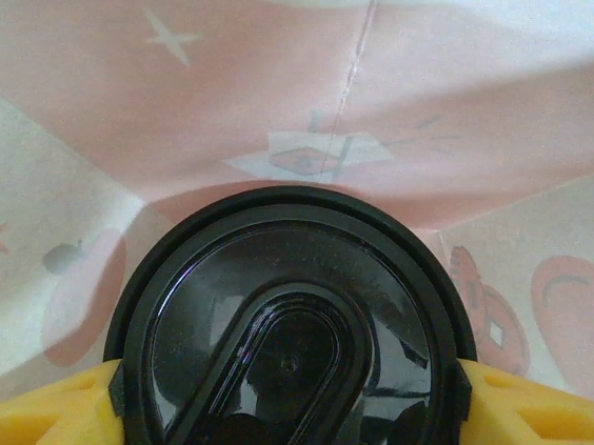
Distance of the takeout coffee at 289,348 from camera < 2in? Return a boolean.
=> false
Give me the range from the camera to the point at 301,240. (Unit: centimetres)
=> I'd estimate 9.6cm.
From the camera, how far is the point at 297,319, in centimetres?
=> The depth is 9.0cm.
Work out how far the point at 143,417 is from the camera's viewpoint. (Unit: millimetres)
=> Maybe 79mm.
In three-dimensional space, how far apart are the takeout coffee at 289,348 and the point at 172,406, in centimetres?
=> roughly 2.7cm
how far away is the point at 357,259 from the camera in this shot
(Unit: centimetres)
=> The point at 357,259 sits about 9.4cm away.
